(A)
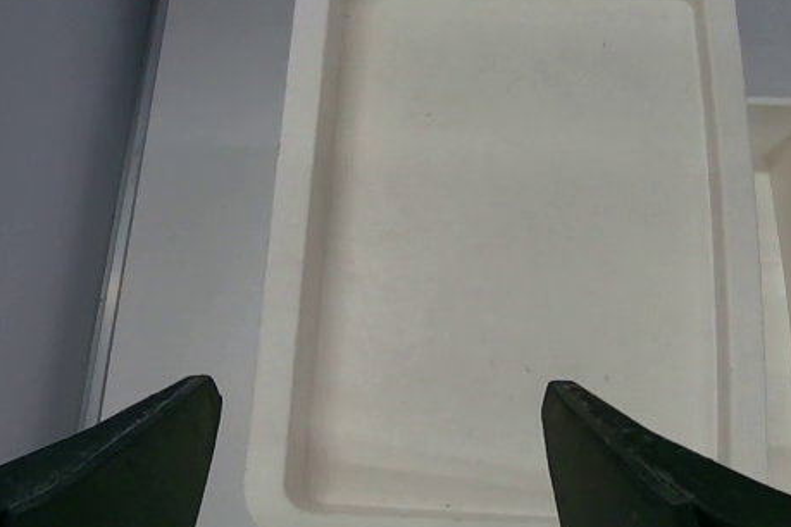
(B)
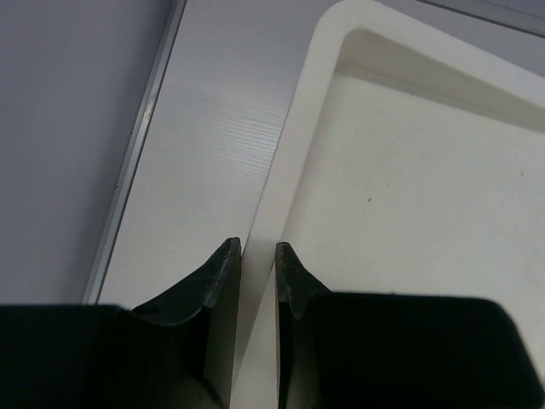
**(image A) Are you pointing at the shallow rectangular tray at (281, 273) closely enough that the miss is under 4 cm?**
nope

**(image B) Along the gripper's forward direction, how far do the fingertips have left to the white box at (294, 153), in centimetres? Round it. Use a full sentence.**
The forward distance from the fingertips along the gripper's pointing direction to the white box at (294, 153) is 2 cm.

